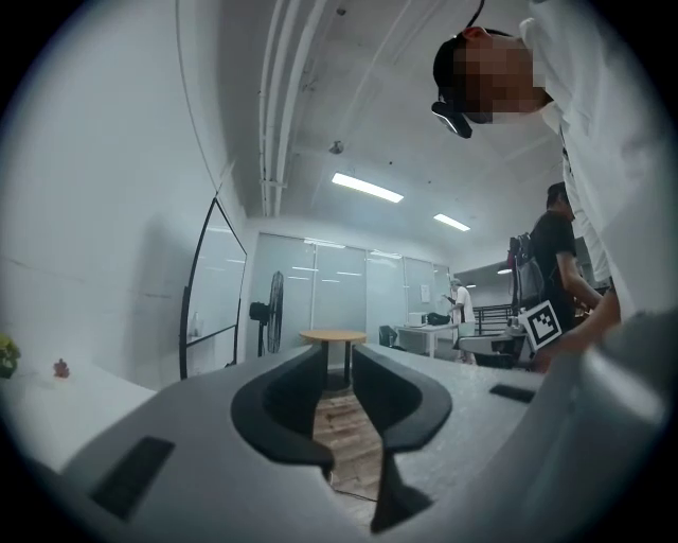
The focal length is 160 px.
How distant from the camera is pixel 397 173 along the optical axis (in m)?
2.938

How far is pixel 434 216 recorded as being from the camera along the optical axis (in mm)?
2919

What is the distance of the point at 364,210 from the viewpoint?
12.195 ft

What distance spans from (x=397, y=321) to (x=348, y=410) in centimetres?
241.3

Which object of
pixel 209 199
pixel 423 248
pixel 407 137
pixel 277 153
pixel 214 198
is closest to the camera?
pixel 214 198

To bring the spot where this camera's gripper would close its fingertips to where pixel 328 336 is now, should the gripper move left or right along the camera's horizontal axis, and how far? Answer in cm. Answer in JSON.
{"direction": "left", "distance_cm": 13.2}

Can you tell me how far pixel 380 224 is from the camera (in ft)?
12.464

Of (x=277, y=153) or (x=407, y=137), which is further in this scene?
(x=407, y=137)

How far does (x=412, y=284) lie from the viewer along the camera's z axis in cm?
375.9

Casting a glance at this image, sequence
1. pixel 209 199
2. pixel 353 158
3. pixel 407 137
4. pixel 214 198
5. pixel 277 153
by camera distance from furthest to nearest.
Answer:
pixel 353 158, pixel 407 137, pixel 277 153, pixel 209 199, pixel 214 198

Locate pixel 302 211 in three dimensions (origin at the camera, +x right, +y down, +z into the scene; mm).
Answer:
(-736, -1093, 3112)

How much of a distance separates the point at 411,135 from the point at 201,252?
3.250m

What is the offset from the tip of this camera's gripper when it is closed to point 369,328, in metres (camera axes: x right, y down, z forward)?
(0.626, 1.254, 2.962)

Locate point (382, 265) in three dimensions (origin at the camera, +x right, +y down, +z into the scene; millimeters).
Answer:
(1029, 23, 3550)

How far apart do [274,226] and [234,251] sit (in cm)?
155.4

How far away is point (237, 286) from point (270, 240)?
1328 mm

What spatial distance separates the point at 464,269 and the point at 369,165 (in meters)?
4.172

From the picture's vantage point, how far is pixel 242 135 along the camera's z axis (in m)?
1.471

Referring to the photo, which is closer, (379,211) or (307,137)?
(307,137)

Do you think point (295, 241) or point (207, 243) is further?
point (295, 241)

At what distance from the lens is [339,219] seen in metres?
3.372

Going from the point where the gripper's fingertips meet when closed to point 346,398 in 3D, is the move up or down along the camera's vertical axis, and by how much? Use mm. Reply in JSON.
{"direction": "down", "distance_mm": 1577}

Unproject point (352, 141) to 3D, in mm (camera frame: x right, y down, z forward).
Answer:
(242, -2128, 2318)

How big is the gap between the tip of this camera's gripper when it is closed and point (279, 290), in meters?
1.463

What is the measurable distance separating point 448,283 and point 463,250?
1207 millimetres

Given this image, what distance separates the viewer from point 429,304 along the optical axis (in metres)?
3.839

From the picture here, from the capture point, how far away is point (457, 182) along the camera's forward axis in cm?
294.2
